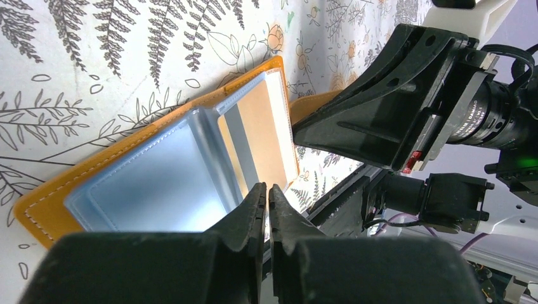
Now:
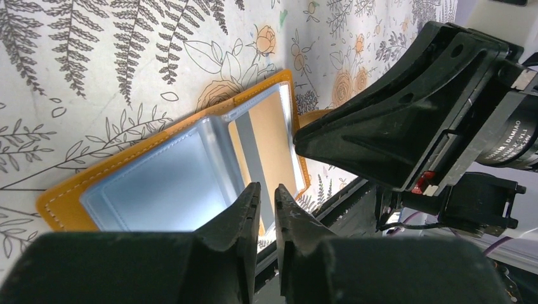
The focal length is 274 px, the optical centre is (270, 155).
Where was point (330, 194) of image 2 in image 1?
[324, 191]
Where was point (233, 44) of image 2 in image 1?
[248, 39]
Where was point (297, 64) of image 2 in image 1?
[300, 64]
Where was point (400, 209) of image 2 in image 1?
[383, 211]
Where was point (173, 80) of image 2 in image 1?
[196, 68]
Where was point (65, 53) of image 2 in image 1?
[105, 32]
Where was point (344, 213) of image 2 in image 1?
[335, 211]
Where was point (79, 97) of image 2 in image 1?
[115, 76]
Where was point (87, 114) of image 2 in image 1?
[120, 94]
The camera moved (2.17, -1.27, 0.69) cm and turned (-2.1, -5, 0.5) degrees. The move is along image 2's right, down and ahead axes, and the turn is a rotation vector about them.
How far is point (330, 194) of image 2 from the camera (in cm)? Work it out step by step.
In image 1: (324, 191)
Lens distortion: small
Corrected for the turn = (324, 191) rotated by (2.1, 5, -0.5) degrees = (349, 181)
Disparity in x = 349 - 330 = 19 px
Pixels from centre = 349 - 270 = 79 px
Depth = (focal length * move right - pixels from centre * move ahead) / disparity = (274 * 2.17 - 79 * 0.69) / 19 = (594.58 - 54.51) / 19 = 540.07 / 19 = 28.4 cm
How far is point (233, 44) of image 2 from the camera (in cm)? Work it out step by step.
In image 1: (248, 39)
Lens distortion: small
Corrected for the turn = (248, 39) rotated by (2.1, 5, -0.5) degrees = (271, 27)
Disparity in x = 271 - 233 = 38 px
Pixels from centre = 271 - 270 = 1 px
Depth = (focal length * move right - pixels from centre * move ahead) / disparity = (274 * 2.17 - 1 * 0.69) / 38 = (594.58 - 0.69) / 38 = 593.89 / 38 = 15.6 cm
